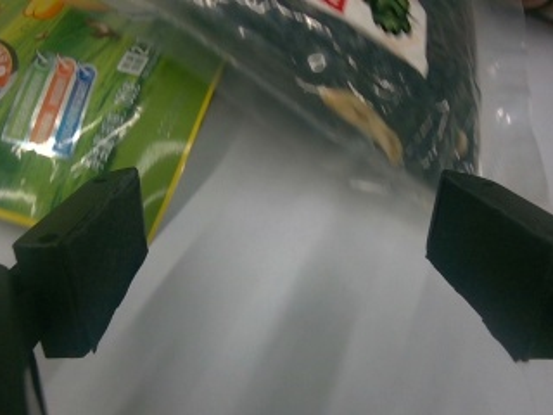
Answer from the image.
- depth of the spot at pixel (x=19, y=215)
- 104mm
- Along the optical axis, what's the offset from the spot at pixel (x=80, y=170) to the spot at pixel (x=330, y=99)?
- 22mm
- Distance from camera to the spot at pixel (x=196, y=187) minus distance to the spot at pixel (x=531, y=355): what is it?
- 64mm
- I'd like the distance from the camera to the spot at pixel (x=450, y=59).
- 151mm
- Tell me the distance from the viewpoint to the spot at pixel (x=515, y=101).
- 219mm
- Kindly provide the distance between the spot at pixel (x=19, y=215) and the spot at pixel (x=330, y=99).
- 104mm
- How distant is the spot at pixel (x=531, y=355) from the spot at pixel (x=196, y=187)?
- 106mm
